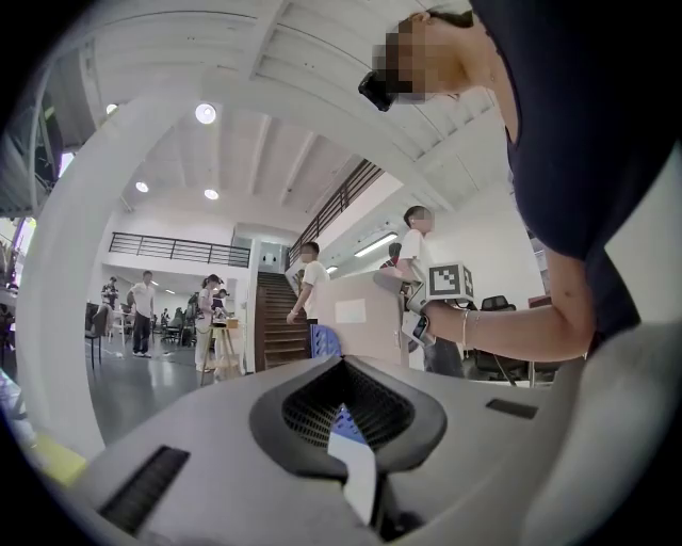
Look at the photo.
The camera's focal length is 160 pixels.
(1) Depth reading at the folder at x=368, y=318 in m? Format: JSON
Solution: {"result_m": 0.4}
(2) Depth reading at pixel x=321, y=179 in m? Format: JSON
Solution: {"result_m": 6.1}
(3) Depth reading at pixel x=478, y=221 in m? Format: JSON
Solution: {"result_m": 2.1}
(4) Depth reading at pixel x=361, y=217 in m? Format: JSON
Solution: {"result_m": 2.6}
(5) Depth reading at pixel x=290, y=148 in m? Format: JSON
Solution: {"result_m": 4.7}
